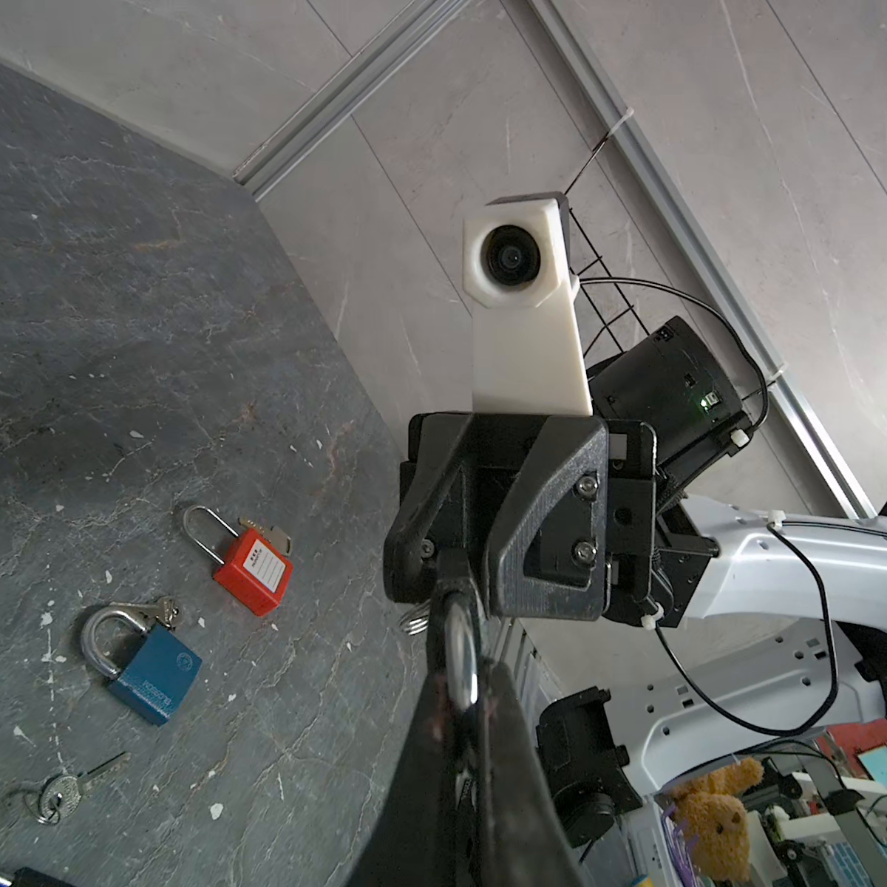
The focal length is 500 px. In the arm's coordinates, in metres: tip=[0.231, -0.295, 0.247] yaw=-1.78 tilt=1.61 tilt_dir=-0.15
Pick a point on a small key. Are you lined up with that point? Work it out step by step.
Small key: pixel (64, 789)
Where the gripper would land if it went straight down: below the picture
Offset right in the picture: about 0.002 m
Offset up in the picture: about 0.078 m
Picture right, in the arm's axes = (cos(yaw), sin(yaw)) = (cos(-1.78), sin(-1.78)) = (-0.208, -0.978)
Picture up, in the arm's axes = (-sin(yaw), cos(yaw)) = (0.978, -0.208)
Move = offset right * picture right + offset up * picture up = 0.002 * (-0.208, -0.978) + 0.078 * (0.978, -0.208) = (0.076, -0.018) m
Goal = tip + move = (0.231, -0.295) + (0.076, -0.018) = (0.307, -0.313) m
Length of the move = sqrt(0.076^2 + (-0.018)^2) = 0.078 m
Lined up (within 0.02 m)? 0.078 >= 0.02, so no
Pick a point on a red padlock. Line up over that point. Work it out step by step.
Red padlock: pixel (256, 568)
Where the gripper would land if it went straight down: below the picture
Offset right in the picture: about 0.021 m
Offset up in the picture: about 0.223 m
Picture right, in the arm's axes = (cos(yaw), sin(yaw)) = (cos(-1.78), sin(-1.78)) = (-0.208, -0.978)
Picture up, in the arm's axes = (-sin(yaw), cos(yaw)) = (0.978, -0.208)
Move = offset right * picture right + offset up * picture up = 0.021 * (-0.208, -0.978) + 0.223 * (0.978, -0.208) = (0.214, -0.067) m
Goal = tip + move = (0.231, -0.295) + (0.214, -0.067) = (0.445, -0.362) m
Length of the move = sqrt(0.214^2 + (-0.067)^2) = 0.224 m
Lined up before moving (within 0.02 m)? 0.224 >= 0.02, so no
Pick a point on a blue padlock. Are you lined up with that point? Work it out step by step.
Blue padlock: pixel (153, 681)
Where the gripper would land if it went straight down: below the picture
Offset right in the picture: about 0.006 m
Offset up in the picture: about 0.127 m
Picture right, in the arm's axes = (cos(yaw), sin(yaw)) = (cos(-1.78), sin(-1.78)) = (-0.208, -0.978)
Picture up, in the arm's axes = (-sin(yaw), cos(yaw)) = (0.978, -0.208)
Move = offset right * picture right + offset up * picture up = 0.006 * (-0.208, -0.978) + 0.127 * (0.978, -0.208) = (0.123, -0.032) m
Goal = tip + move = (0.231, -0.295) + (0.123, -0.032) = (0.354, -0.327) m
Length of the move = sqrt(0.123^2 + (-0.032)^2) = 0.127 m
Lined up (within 0.02 m)? 0.127 >= 0.02, so no
